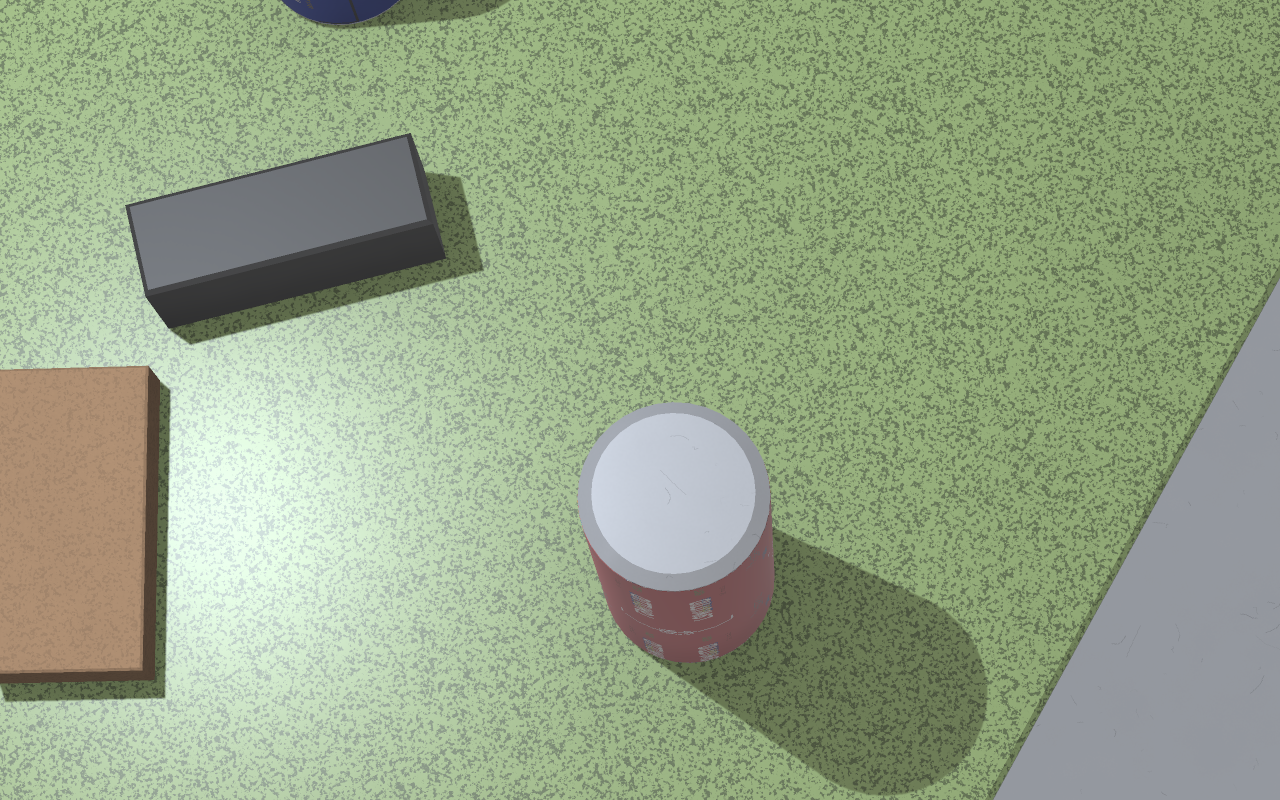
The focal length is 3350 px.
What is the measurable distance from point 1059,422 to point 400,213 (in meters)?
0.22

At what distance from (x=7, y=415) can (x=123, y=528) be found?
52 millimetres

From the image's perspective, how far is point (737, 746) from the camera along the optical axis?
103.5 cm

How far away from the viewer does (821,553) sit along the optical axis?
3.436ft

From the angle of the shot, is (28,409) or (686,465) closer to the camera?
(686,465)

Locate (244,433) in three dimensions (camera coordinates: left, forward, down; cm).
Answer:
(12.6, 106.5, 1.1)

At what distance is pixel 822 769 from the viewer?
103.2 cm

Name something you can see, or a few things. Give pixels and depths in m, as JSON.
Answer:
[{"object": "can", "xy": [680, 530], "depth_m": 0.915}]

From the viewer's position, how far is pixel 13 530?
3.410 feet

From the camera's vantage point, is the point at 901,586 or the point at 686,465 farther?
the point at 901,586

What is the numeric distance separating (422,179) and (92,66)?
13.1 cm

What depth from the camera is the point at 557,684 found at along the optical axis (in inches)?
41.01

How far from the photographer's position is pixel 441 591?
1.05 meters

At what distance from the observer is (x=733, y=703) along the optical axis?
1038 mm

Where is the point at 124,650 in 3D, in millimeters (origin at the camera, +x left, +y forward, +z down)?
(158, 1029, 77)

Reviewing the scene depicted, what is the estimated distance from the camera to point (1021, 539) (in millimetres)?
1045

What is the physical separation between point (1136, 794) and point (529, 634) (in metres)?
0.68
